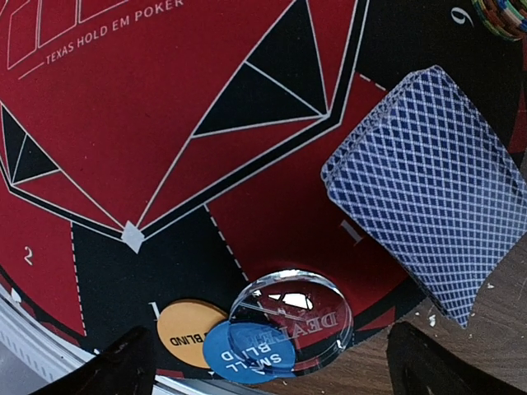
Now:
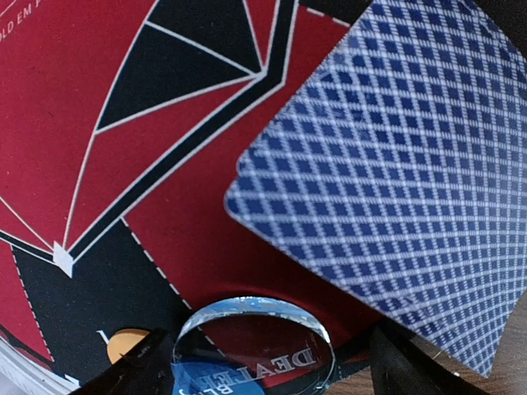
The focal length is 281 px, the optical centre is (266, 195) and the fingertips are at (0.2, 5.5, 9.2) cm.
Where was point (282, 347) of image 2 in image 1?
[315, 310]
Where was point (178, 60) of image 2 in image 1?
[267, 95]
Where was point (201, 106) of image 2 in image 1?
[282, 131]
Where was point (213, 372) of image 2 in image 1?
[259, 332]
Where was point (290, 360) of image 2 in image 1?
[320, 321]
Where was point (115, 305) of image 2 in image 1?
[177, 278]
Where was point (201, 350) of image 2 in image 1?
[252, 312]
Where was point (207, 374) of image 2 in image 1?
[253, 334]
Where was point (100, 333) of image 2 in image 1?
[152, 305]
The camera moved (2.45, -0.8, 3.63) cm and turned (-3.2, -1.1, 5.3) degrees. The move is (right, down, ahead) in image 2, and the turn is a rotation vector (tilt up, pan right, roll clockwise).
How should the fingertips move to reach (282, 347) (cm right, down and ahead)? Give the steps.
Same point in image 1: (315, 310)
Lens distortion: too large to triangulate
Depth by eye ≈ 8.5 cm
Right of the camera ≈ 0.5 cm
Down from the camera ≈ 5.1 cm
Offset = (right, down, depth) - fingertips = (0.5, 5.1, 8.5) - (0.2, 5.5, 9.2) = (0.3, -0.4, -0.7) cm
Would the fingertips close on that exact spot? yes
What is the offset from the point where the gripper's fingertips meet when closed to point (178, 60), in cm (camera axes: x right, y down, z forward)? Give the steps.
Same point in image 1: (267, 95)
Lens distortion: too large to triangulate
Depth by eye ≈ 7.2 cm
Right of the camera ≈ -2.6 cm
Down from the camera ≈ -3.9 cm
Offset = (right, down, depth) - fingertips = (-2.6, -3.9, 7.2) - (0.2, 5.5, 9.2) = (-2.8, -9.4, -2.0) cm
Would the fingertips close on that exact spot? no
